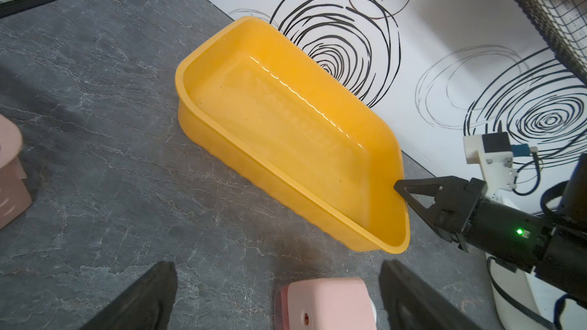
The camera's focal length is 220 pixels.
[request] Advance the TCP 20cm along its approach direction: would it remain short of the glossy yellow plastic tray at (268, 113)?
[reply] yes
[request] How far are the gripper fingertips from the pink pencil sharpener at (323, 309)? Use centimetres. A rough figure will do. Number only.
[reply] 12
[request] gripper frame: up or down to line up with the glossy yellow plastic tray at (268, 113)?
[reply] down
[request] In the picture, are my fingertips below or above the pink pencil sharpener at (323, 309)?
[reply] above
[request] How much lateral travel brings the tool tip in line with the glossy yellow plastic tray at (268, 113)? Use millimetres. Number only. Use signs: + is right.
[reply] -13
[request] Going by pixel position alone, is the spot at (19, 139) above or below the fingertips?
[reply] above
